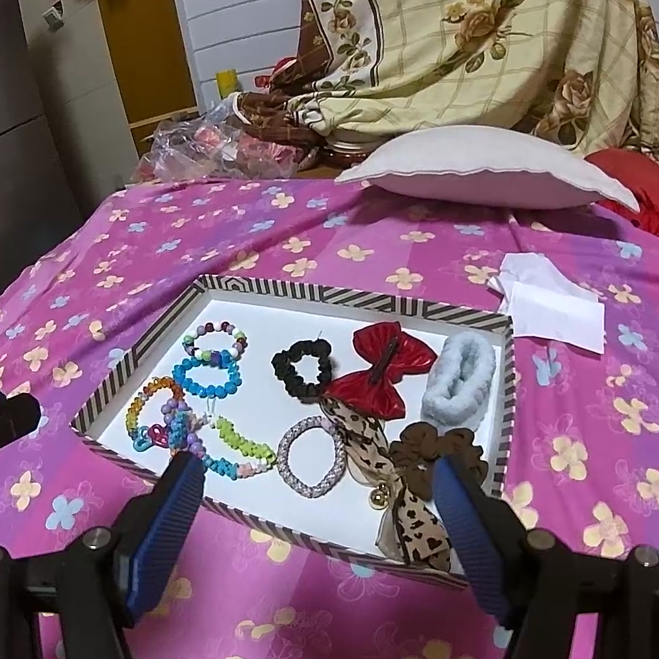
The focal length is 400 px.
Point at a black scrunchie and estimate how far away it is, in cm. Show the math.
Pixel: (319, 348)
Edges: (275, 374), (331, 367)
Apparent span = √((331 − 275)² + (374 − 367)²) = 56 px
True span ≈ 5.0 cm
Depth = focal length × true span / apparent span = 400 × 5.0 / 56 = 35.7 cm
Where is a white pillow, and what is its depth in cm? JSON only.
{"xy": [474, 165], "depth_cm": 43.9}
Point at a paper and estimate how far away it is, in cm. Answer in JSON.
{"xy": [545, 305], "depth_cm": 34.5}
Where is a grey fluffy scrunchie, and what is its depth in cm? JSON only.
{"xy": [456, 398], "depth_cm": 25.6}
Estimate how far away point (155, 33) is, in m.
0.93
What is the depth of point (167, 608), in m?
0.21
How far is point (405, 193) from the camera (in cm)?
52.8
